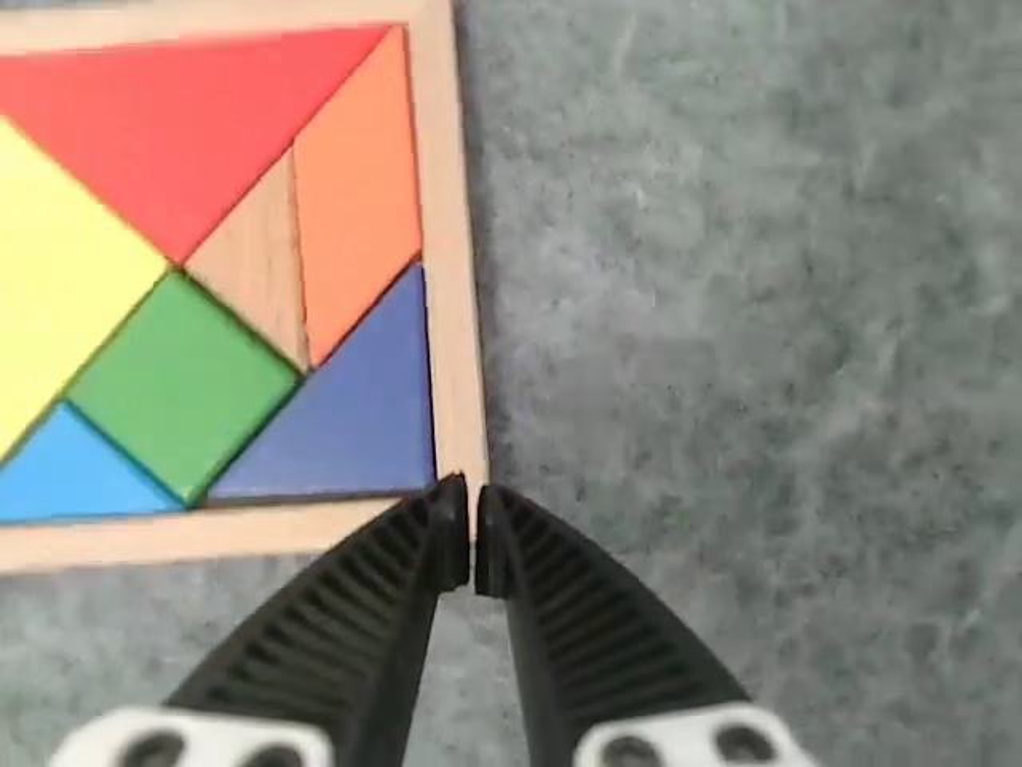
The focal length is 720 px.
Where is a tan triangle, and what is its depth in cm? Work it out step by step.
Location: (264, 258)
Edges: (187, 266), (299, 257)
Size in the image = sqrt((299 - 187)**2 + (266 - 257)**2) = 112 px
Actual size ~ 2.6 cm
Depth = focal length * actual size / size in the image = 720 * 2.6 / 112 = 16.7 cm
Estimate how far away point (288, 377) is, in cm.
15.9
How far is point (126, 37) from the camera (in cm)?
16.3
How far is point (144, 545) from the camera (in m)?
0.160
